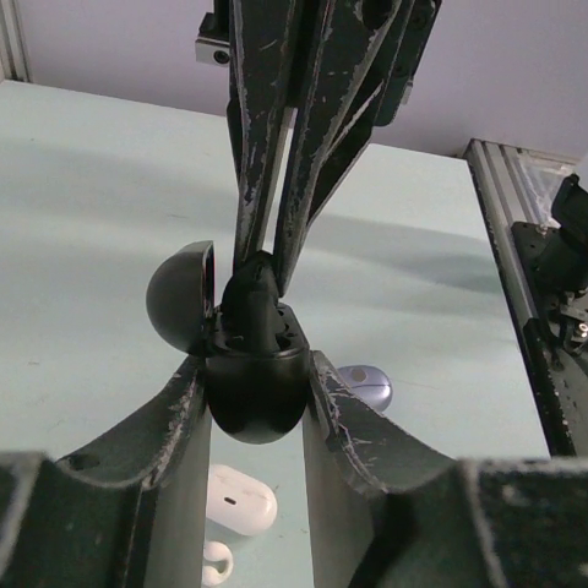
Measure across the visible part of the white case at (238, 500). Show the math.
Actual size ≈ 3.9 cm
Endpoints: (226, 527), (250, 476)
Apparent size = sqrt((250 - 226)^2 + (527 - 476)^2) = 56 px
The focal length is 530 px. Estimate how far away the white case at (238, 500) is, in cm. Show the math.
Depth = focal length * actual size / apparent size = 530 * 3.9 / 56 = 36.9 cm
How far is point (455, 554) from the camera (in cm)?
3.6
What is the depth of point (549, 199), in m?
0.756
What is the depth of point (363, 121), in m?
0.188
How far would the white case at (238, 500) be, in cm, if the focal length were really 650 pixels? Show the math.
Depth = focal length * actual size / apparent size = 650 * 3.9 / 56 = 45.3 cm
